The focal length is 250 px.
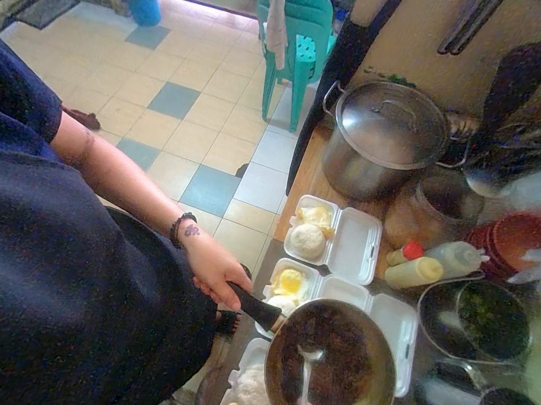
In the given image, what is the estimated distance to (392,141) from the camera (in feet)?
1.925

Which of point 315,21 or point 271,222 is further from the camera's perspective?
point 271,222

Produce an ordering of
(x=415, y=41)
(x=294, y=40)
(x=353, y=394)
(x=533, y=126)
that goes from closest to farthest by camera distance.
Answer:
(x=353, y=394) → (x=533, y=126) → (x=415, y=41) → (x=294, y=40)

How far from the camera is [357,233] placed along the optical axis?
646mm

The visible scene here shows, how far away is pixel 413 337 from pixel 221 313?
1.038 meters

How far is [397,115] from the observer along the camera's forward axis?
1.813ft

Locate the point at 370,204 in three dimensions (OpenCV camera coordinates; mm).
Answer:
(274, 6, 684)

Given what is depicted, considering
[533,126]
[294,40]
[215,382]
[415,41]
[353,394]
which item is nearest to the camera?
[353,394]

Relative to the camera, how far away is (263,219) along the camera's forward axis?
1.633 meters

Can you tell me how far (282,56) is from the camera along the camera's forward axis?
4.455ft

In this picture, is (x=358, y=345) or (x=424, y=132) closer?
(x=358, y=345)

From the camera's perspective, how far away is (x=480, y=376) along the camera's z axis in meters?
0.411

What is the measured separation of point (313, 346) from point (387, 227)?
0.359m

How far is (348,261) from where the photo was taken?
64.3cm

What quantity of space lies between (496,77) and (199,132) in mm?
1829

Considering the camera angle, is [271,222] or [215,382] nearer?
[215,382]

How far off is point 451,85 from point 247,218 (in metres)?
1.276

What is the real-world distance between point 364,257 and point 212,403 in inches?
39.44

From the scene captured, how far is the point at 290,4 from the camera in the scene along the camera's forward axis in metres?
1.220

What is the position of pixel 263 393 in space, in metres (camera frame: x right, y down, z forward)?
(-0.012, 0.354, 0.466)

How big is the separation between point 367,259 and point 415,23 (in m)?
0.530

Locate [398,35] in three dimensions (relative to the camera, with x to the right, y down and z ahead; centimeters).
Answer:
(28.5, -37.2, 55.8)

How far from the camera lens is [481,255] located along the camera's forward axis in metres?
0.439
